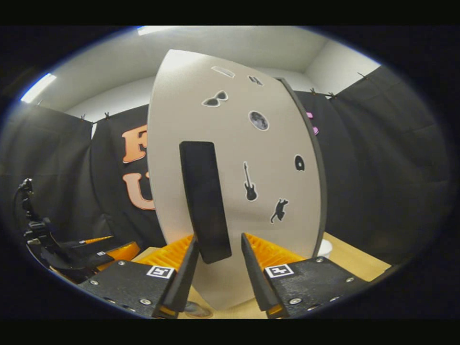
In a left-right mirrored copy of this photo, which side shows the white pot at pixel (322,247), left or right?
=> Left.
Would a gripper entering from the left border of the photo reach the white pot at pixel (322,247) sooner than one entering from the right border?
=> No.
